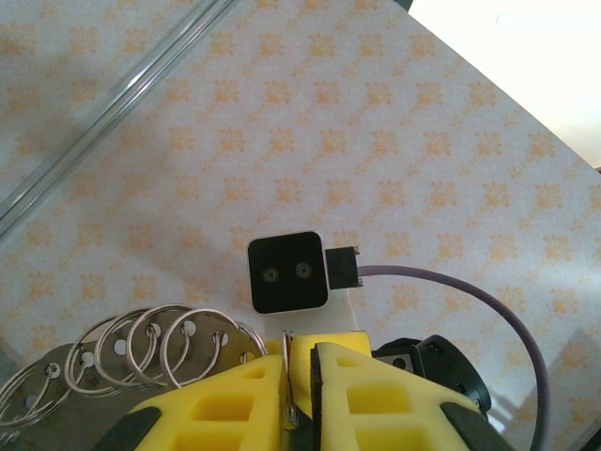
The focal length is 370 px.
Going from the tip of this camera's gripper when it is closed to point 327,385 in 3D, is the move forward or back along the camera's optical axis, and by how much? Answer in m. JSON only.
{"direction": "back", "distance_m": 0.022}

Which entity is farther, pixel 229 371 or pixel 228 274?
pixel 228 274

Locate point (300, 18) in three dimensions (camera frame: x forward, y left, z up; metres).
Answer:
(0.700, -0.010, 0.397)

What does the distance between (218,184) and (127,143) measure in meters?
0.189

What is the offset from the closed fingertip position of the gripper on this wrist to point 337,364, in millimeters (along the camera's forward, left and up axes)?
(-13, -8, 4)

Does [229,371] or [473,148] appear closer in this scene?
[229,371]

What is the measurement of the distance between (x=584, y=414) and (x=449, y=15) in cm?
146.4

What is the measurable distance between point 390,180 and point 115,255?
0.518 m

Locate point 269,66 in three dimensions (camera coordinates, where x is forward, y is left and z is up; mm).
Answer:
(695, 49, 302)

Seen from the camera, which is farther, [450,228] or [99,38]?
[450,228]

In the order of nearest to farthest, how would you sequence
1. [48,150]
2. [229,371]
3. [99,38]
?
[229,371] → [99,38] → [48,150]

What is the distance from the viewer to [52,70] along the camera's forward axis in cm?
54.0

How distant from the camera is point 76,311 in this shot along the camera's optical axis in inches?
26.09

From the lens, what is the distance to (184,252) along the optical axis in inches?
26.38

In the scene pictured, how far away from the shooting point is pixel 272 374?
77mm

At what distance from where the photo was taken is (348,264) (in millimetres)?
198

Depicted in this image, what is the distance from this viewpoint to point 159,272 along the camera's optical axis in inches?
26.27

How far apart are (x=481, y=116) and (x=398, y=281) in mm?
342

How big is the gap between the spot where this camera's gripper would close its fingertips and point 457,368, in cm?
17.7

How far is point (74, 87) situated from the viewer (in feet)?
1.943

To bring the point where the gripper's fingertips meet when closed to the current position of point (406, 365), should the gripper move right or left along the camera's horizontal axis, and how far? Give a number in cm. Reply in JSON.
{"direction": "right", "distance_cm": 5.4}

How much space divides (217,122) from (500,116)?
52.7 cm

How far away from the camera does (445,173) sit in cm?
67.4

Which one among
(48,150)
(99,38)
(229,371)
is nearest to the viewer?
(229,371)

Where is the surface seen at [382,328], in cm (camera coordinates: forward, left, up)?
(65.7, -15.5, -18.2)

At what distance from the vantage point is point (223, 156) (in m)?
0.683

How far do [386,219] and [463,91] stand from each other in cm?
28.1
